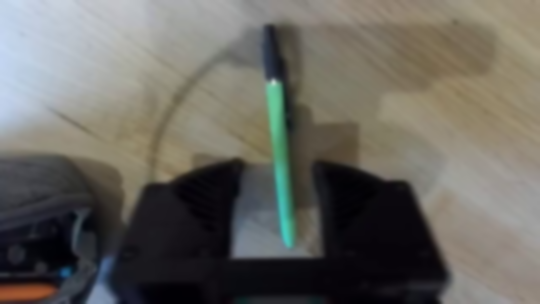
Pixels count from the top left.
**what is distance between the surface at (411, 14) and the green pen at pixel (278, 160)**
125mm

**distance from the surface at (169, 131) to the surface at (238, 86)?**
55mm

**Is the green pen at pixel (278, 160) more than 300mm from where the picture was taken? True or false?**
false

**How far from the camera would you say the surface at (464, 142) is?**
212mm

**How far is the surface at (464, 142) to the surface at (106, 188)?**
250mm

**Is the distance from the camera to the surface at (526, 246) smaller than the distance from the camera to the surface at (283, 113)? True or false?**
false

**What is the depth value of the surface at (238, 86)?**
202mm

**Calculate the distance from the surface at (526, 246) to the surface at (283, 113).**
208mm

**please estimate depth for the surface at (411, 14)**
194mm

